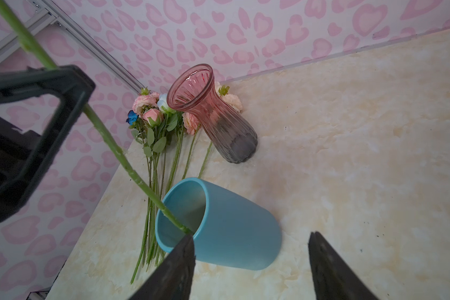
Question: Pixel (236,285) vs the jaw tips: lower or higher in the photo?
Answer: Lower

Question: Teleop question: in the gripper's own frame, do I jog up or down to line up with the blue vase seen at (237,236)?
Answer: Down

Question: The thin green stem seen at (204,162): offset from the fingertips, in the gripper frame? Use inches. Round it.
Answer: 5 inches to the left, 8 inches down, 14 inches forward

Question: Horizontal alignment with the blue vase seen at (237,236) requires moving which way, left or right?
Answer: Left

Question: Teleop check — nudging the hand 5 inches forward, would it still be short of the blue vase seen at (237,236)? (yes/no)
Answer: No

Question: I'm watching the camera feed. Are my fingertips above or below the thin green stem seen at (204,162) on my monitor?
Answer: Below

